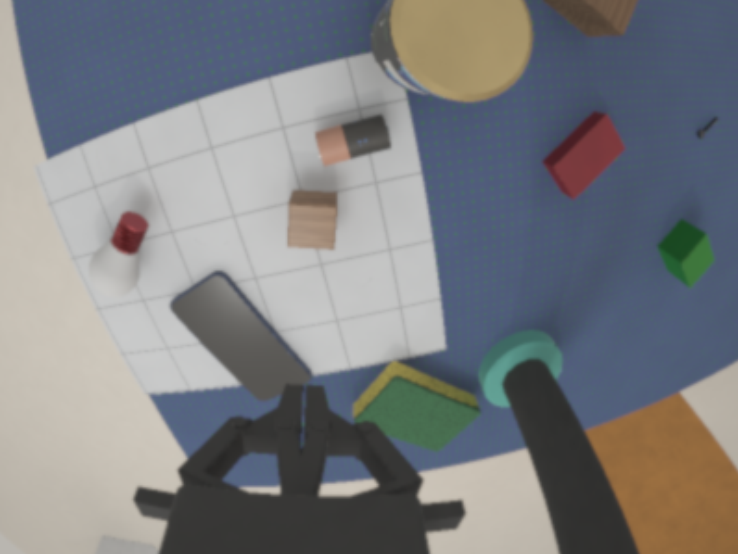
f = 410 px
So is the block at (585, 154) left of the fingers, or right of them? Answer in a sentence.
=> The block at (585, 154) is positioned to the gripper's right.
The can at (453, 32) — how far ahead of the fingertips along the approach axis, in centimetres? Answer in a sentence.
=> The approach-axis offset between the TCP and the can at (453, 32) is 8.0 cm.
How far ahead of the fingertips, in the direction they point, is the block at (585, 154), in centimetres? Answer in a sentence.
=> The approach-axis offset between the TCP and the block at (585, 154) is 16.8 cm.
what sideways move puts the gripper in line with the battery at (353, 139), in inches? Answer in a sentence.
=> The left/right gap between the gripper fingers and the battery at (353, 139) measures 1.1 in to the right.
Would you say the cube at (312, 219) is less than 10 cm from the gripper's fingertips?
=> no
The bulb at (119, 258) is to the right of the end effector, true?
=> no
